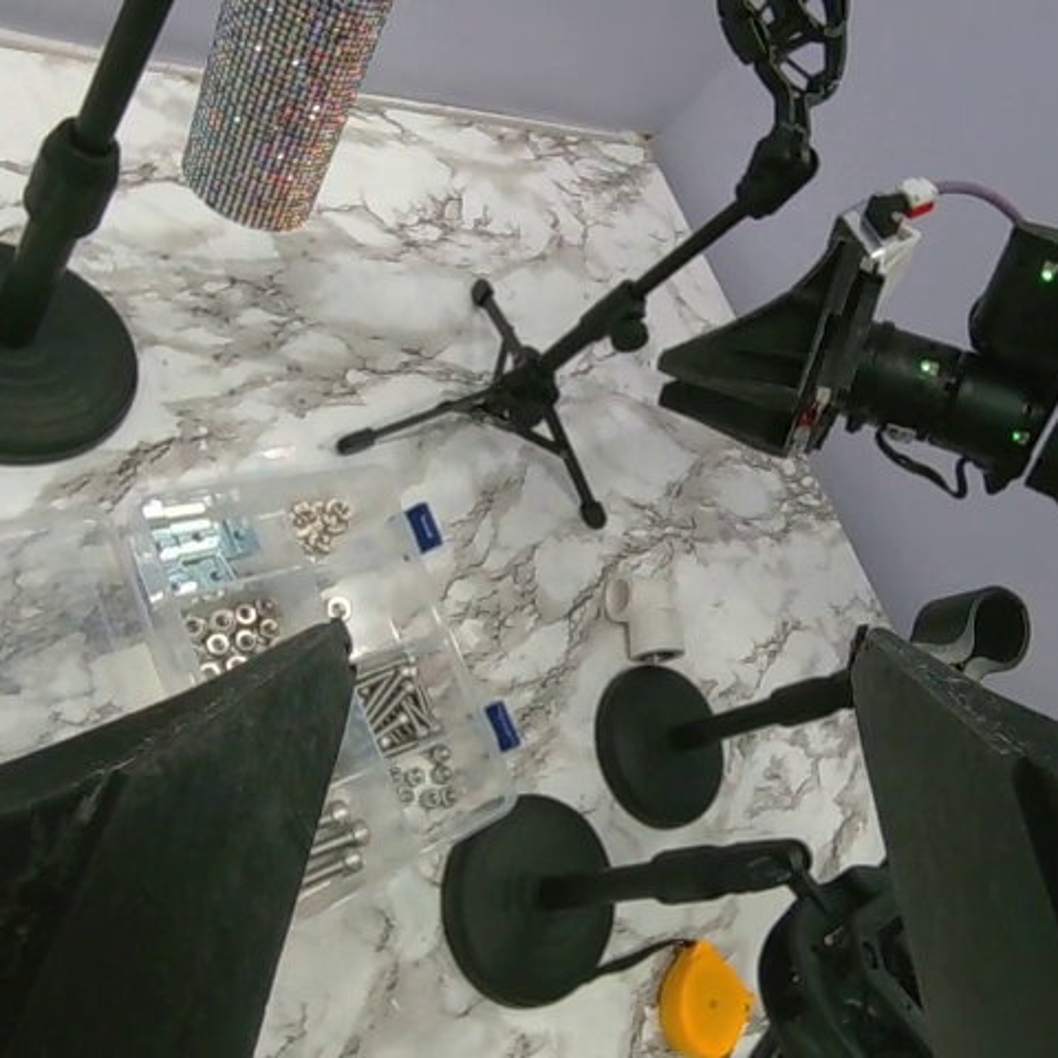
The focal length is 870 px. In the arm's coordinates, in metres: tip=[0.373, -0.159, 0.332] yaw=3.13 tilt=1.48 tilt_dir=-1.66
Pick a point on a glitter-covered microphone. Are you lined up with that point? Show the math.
Glitter-covered microphone: pixel (289, 60)
Going straight down, the gripper lands at: (103, 900)
Error right in the image ≈ -0.073 m (as if seen from straight overhead; perspective puts the point's pixel right of the landing spot)
Error up in the image ≈ 0.167 m
Image right, in the arm's axes = (cos(yaw), sin(yaw)) = (cos(3.13), sin(3.13)) = (-1.000, 0.012)
Image up, in the arm's axes = (-sin(yaw), cos(yaw)) = (-0.012, -1.000)
Move = error right × image right + error up × image up = -0.073 × (-1.000, 0.012) + 0.167 × (-0.012, -1.000) = (0.071, -0.168) m
Target = tip + move = (0.373, -0.159) + (0.071, -0.168) = (0.444, -0.327) m
Distance to move = √(0.071² + (-0.168)²) = 0.182 m
Lined up (within 0.02 m)? 0.182 ≥ 0.02, so no
